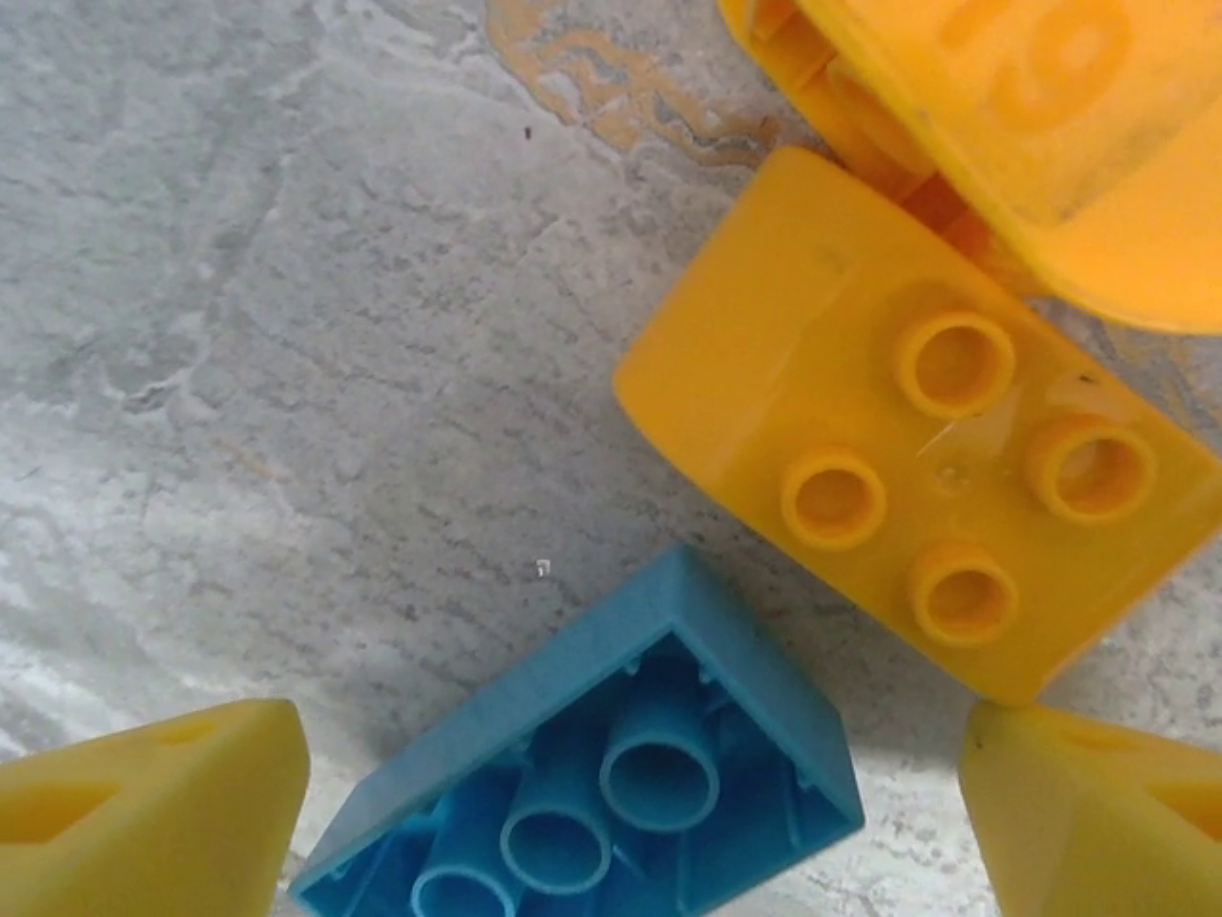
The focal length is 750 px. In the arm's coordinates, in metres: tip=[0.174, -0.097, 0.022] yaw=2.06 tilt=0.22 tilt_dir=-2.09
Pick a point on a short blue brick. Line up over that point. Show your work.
Short blue brick: at (655, 763)
Where the gripper would land: (630, 741)
Error right in the picture ≈ 0.004 m
Error up in the picture ≈ 0.001 m
Picture right, in the arm's axes = (cos(yaw), sin(yaw)) = (cos(2.06), sin(2.06)) = (-0.470, 0.883)
Picture up, in the arm's axes = (-sin(yaw), cos(yaw)) = (-0.883, -0.470)
Move = error right × picture right + error up × picture up = 0.004 × (-0.470, 0.883) + 0.001 × (-0.883, -0.470) = (-0.003, 0.003) m
Goal = tip + move = (0.174, -0.097) + (-0.003, 0.003) = (0.171, -0.094) m
Distance to move = √((-0.003)² + 0.003²) = 0.004 m
Lined up before moving (within 0.02 m)? 0.004 < 0.02, so yes
